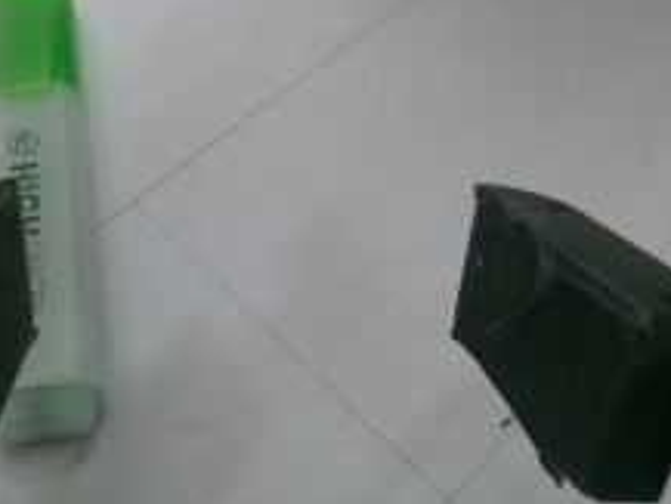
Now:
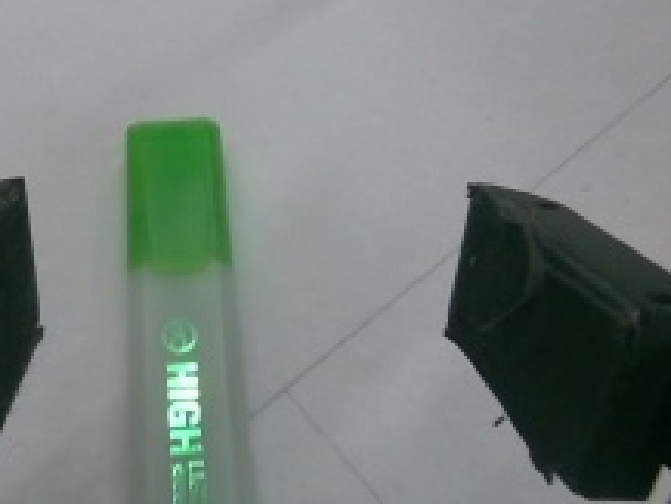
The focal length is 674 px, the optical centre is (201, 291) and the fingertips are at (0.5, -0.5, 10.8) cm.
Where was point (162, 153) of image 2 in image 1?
[14, 3]
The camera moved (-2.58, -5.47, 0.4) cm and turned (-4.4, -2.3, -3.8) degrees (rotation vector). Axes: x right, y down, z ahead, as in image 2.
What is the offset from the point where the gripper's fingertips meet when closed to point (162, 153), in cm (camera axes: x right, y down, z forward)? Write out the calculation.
In image 1: (14, 3)
Lens distortion: small
With the camera's turn undone = (14, 3) rotated by (4.4, 2.3, 3.8) degrees = (58, -69)
Parallax in y = -69 − 153 = -222 px
Pixels from centre = -69 − 291 = -360 px
Depth = (focal length × move down − pixels from centre × move ahead) ÷ parallax = (674 × (-5.47) − (-360) × 0.4) ÷ (-222) = (-3686.78 − (-144)) ÷ (-222) = -3542.78 ÷ (-222) = 16.0 cm
Right of the camera = (x − centre x) × depth ÷ focal length = (162 − 201) × 16.0 ÷ 674 = -0.9 cm
Down from the camera = (y − centre y) × depth ÷ focal length = (153 − 291) × 16.0 ÷ 674 = -3.3 cm
From the fingertips = (right, down, depth) − fingertips = (-0.9, -3.3, 16.0) − (0.5, -0.5, 10.8) = (-1.4, -2.8, 5.2) cm
Between the fingers? no
